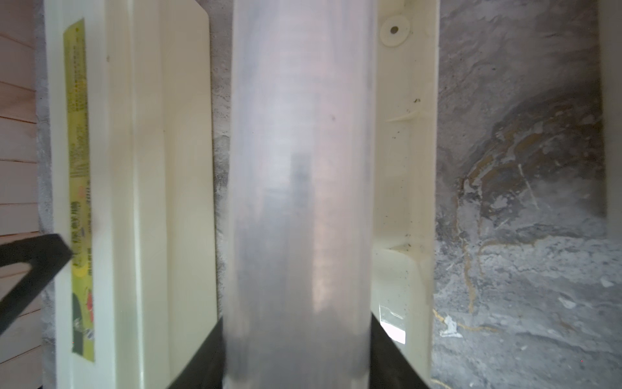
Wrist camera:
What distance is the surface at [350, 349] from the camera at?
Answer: 6.8 centimetres
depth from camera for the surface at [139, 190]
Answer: 13.6 centimetres
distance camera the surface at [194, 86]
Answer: 19.1 centimetres
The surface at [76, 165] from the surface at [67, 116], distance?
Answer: 3.3 centimetres
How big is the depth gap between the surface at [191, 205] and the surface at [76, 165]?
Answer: 4.7 centimetres
